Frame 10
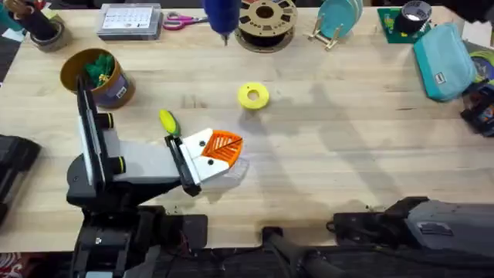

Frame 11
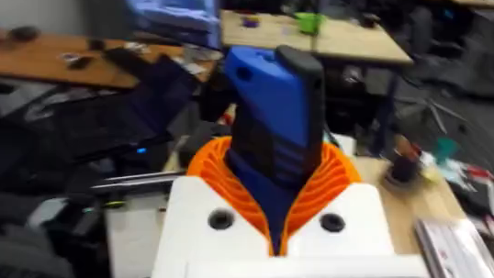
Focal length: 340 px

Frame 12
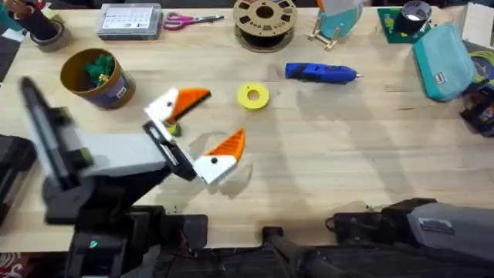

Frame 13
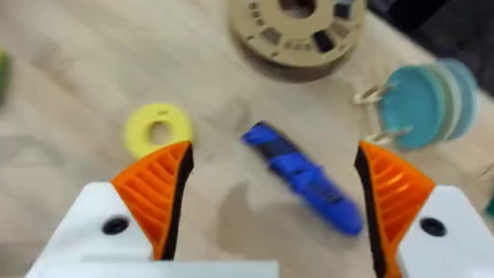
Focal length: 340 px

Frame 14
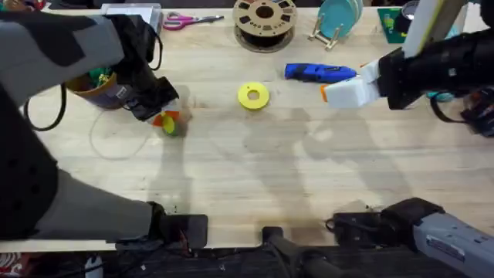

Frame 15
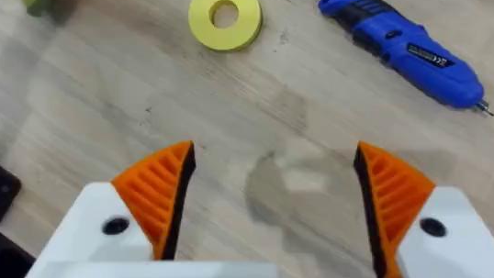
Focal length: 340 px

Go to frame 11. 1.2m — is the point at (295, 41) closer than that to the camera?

no

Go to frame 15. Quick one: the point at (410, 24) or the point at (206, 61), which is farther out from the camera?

point at (206, 61)

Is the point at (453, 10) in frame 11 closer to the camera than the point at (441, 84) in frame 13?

no

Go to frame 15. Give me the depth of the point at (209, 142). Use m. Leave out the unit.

0.4

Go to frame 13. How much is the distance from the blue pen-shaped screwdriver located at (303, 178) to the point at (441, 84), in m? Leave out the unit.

0.2

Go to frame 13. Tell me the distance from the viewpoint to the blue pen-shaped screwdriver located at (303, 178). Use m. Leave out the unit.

0.5

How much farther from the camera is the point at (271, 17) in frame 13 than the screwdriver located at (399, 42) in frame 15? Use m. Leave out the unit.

0.1

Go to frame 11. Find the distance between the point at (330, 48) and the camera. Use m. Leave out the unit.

2.3

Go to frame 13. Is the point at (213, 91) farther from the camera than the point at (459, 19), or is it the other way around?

point at (459, 19)

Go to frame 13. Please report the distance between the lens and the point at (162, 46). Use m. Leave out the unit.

0.5

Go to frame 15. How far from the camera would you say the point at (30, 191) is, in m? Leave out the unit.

0.5

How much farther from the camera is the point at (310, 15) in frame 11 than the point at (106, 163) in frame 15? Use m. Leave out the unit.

2.1

